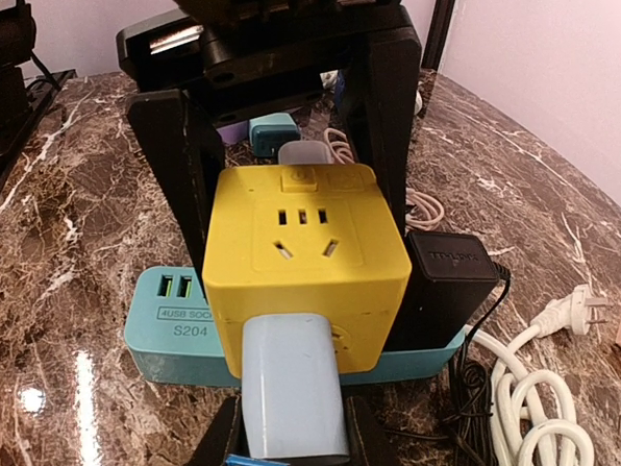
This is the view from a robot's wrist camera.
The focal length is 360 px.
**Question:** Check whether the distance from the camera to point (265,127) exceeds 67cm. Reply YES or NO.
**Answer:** NO

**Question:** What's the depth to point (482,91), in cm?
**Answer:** about 61.2cm

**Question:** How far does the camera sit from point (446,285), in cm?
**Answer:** about 11.5cm

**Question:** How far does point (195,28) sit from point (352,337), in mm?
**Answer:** about 110mm

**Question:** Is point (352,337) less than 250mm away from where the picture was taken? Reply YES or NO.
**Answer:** YES

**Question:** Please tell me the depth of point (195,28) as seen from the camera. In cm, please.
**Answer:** about 9.5cm

